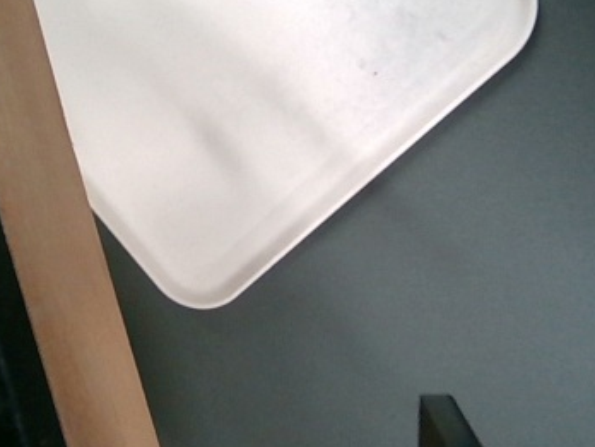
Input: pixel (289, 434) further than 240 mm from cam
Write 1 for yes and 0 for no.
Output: 1
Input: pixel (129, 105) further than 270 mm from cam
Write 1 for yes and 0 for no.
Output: 1
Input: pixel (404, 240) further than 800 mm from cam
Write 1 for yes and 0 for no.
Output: 0
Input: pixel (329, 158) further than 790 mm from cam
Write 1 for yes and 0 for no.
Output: 0
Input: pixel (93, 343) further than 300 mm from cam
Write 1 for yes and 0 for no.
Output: 0
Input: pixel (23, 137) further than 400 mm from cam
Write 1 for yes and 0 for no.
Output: 0
